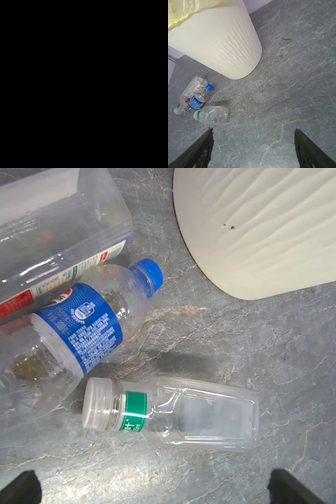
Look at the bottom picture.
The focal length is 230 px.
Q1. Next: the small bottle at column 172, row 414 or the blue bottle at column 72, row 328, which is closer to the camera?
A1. blue bottle

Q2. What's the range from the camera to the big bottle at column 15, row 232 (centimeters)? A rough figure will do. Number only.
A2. 14

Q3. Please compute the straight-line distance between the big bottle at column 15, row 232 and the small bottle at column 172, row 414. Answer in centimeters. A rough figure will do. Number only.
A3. 17

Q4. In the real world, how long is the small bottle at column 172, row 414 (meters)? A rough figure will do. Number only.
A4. 0.16

